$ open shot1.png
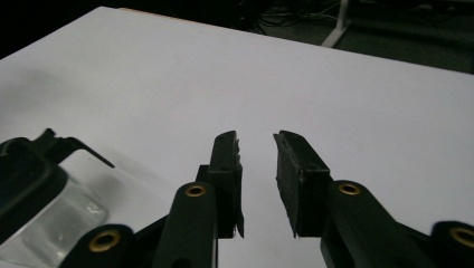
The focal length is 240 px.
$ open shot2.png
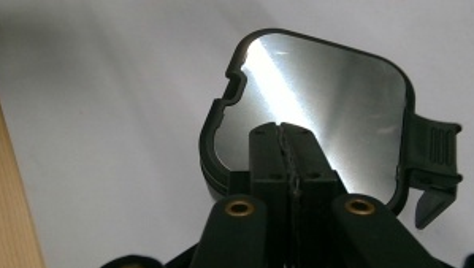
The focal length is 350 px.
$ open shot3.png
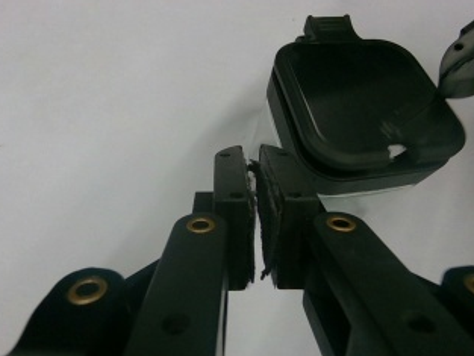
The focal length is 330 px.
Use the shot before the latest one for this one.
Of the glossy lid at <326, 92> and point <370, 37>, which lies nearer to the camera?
glossy lid at <326, 92>
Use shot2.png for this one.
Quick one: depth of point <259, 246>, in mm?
60
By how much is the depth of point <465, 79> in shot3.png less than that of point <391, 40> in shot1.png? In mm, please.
1355
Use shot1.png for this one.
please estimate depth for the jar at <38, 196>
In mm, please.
176
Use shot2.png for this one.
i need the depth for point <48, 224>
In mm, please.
202
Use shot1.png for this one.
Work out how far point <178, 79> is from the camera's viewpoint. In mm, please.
376
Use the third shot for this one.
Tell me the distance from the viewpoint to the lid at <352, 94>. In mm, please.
142
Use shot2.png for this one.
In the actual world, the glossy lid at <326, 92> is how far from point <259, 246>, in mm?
72
